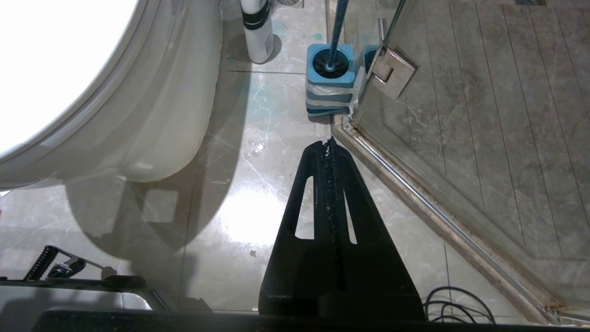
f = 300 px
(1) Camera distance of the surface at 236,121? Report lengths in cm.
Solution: 75.3 cm
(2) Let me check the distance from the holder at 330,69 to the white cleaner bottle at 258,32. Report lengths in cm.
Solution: 21.6 cm
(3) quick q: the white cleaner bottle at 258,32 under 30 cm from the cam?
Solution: No
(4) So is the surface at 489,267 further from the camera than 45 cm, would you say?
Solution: Yes
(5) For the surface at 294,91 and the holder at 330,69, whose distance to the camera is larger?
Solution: The surface at 294,91
